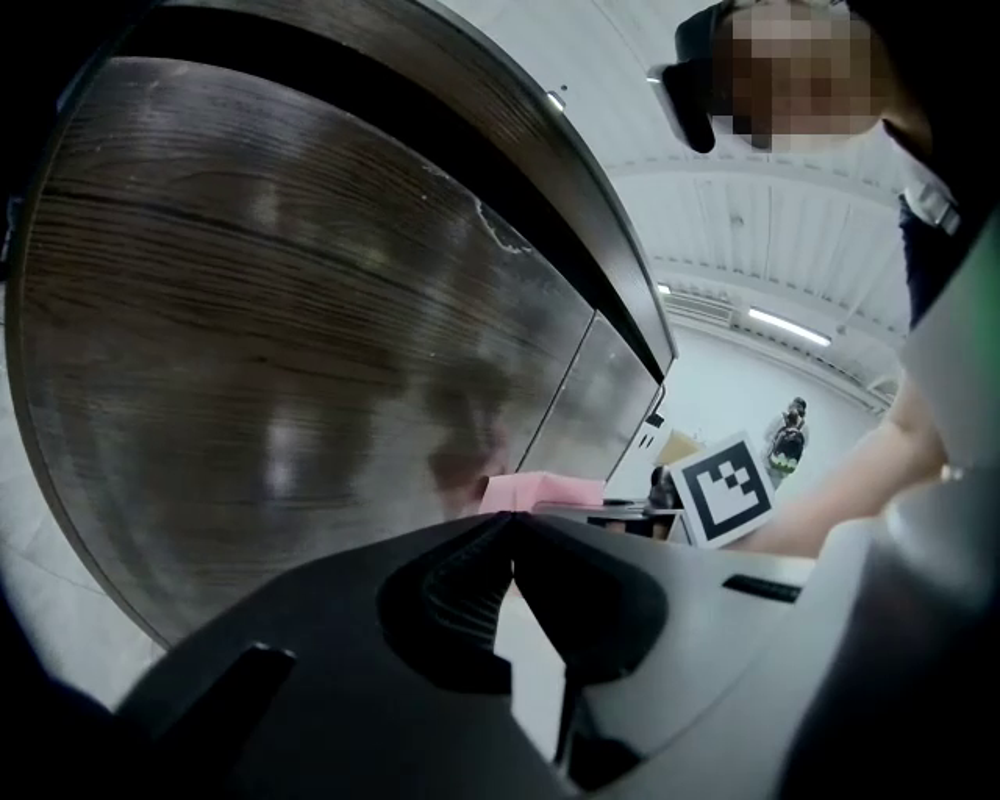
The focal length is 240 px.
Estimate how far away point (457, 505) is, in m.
0.202
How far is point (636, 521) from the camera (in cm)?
14.9
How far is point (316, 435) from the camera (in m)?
0.102
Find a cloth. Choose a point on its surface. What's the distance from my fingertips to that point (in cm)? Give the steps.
Where the fingertips would meet: at (519, 506), depth ≈ 11.0 cm
Cloth: at (539, 492), depth ≈ 21.5 cm
Ahead = object depth - fingertip depth = 21.5 - 11.0 = 10.5 cm
Right of the fingertips ≈ 2.7 cm
Down from the fingertips ≈ 3.7 cm
Distance = √(ahead² + right² + down²) = √(10.5² + 2.7² + 3.7²) = 11.5 cm
